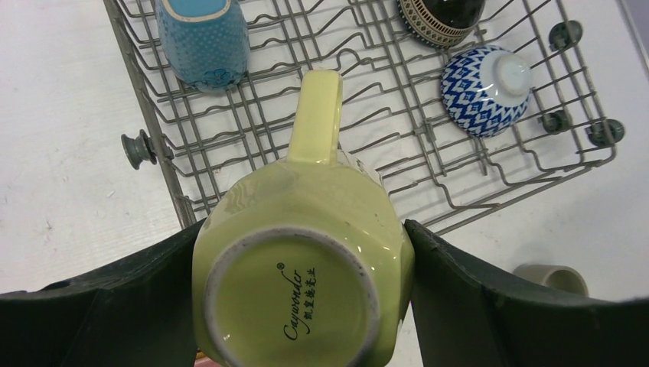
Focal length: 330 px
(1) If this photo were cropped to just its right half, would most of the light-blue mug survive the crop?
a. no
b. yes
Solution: a.
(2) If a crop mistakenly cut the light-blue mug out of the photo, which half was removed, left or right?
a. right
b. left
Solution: b.
